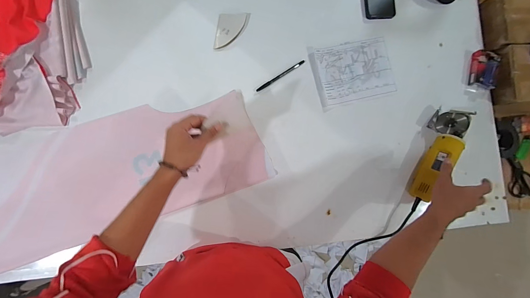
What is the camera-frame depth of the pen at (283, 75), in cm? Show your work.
Edges: (256, 91), (305, 61)
Physical size across the line of sight: about 14.8 cm
Size in pixels = sqrt((305 - 256)^2 + (91 - 61)^2) = 57 px
Focal length: about 230 px
Distance from the camera = focal length * physical size / size in pixels = 230 * 14.8 / 57 = 59.7 cm
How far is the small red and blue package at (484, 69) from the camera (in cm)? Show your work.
Edges: (487, 50), (480, 87)
Physical size across the line of sight: about 10.0 cm
Size in pixels = sqrt((487 - 480)^2 + (87 - 50)^2) = 38 px
Distance from the camera = focal length * physical size / size in pixels = 230 * 10.0 / 38 = 60.5 cm
